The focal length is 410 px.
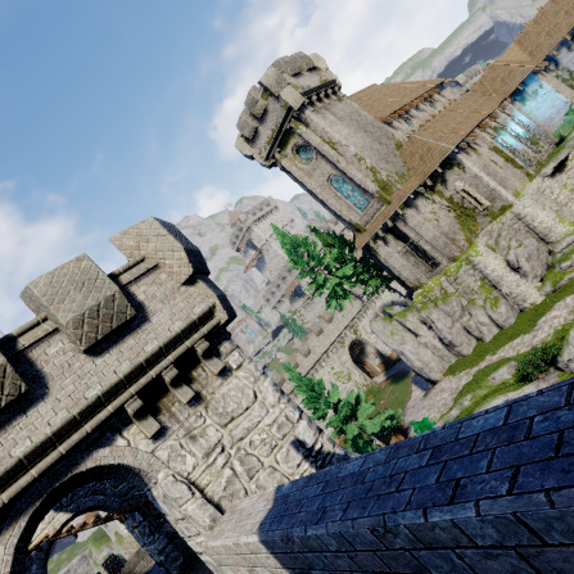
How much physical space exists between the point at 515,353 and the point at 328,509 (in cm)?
2517

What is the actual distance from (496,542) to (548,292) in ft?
95.6

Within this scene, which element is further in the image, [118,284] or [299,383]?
[299,383]

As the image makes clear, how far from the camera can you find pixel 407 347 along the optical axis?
113ft

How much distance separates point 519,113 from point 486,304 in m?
20.4

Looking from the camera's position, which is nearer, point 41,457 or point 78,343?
point 41,457

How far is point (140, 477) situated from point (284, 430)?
327 centimetres

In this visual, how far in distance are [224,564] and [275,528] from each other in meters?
3.19

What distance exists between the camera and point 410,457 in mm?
3667

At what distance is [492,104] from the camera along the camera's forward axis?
37.6 meters

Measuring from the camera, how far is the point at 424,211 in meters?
30.5

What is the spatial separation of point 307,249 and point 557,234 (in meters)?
18.9

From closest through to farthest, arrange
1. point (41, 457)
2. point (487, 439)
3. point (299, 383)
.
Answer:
1. point (487, 439)
2. point (41, 457)
3. point (299, 383)

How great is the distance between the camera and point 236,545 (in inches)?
240

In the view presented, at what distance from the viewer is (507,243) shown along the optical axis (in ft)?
96.6

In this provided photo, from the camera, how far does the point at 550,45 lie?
3802cm

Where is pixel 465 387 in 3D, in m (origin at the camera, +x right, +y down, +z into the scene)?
(11.21, 6.33, 27.33)

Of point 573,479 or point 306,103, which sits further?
point 306,103

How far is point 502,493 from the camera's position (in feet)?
7.96

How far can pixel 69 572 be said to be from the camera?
215 feet

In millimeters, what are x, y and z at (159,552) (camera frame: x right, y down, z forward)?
(-4344, 8974, 13799)

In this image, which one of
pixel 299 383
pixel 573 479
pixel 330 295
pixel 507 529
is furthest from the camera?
pixel 330 295

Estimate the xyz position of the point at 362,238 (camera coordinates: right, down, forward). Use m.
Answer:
(6.11, -4.07, 34.48)
